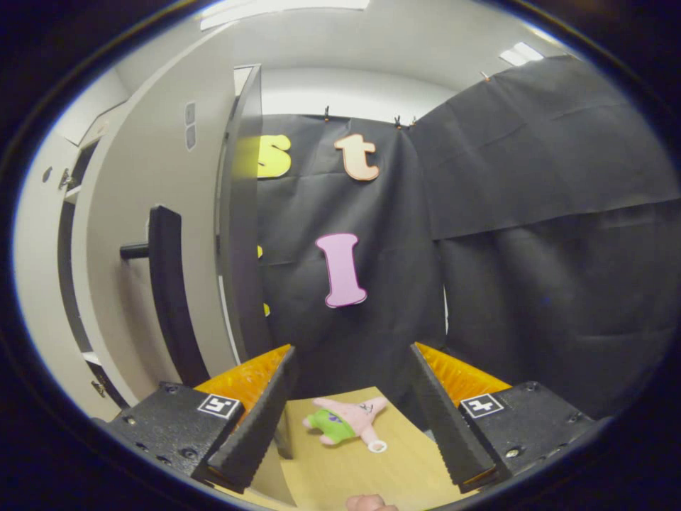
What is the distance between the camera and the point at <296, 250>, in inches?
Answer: 34 in.
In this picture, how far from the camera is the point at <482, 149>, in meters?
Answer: 0.64 m.
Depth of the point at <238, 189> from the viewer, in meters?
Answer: 0.37 m.
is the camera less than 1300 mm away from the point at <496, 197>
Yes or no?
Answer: Yes.
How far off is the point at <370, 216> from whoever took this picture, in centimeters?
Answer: 93 cm.
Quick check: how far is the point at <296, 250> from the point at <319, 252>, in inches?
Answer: 4 in.
